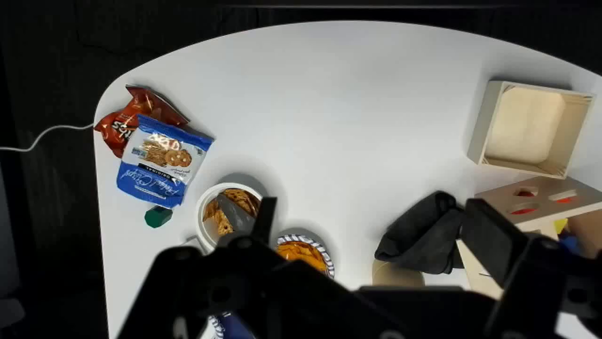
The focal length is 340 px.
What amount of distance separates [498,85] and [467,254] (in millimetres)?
261

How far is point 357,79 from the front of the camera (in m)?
0.601

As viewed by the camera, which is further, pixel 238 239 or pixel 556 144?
pixel 556 144

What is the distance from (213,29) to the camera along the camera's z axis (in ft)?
4.302

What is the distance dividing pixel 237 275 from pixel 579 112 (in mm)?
605

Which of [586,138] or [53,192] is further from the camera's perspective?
[53,192]

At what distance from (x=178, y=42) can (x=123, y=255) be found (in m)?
0.898

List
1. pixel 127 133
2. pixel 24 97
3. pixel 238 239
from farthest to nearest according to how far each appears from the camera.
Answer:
pixel 24 97
pixel 127 133
pixel 238 239

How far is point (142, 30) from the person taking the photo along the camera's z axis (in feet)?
4.466

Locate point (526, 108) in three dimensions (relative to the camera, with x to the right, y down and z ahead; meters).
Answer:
(0.359, -0.101, 0.555)

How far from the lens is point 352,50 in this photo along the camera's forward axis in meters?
0.591

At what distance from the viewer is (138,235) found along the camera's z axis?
77.0 centimetres

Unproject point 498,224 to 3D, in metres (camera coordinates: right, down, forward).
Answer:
(0.074, 0.020, 0.131)

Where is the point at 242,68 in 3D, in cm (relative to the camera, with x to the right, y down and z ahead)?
(-11.1, -18.8, 63.1)

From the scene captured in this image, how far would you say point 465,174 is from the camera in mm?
610

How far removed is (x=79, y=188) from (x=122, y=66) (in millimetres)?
615

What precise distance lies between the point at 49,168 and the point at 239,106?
1.413 m

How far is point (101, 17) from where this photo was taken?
1376 mm

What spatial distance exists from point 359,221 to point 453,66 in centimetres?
31.9

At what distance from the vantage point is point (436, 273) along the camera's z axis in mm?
615

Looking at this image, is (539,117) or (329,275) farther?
(329,275)

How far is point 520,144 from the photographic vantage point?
57.0cm

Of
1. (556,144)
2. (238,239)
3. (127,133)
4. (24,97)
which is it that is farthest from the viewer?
(24,97)
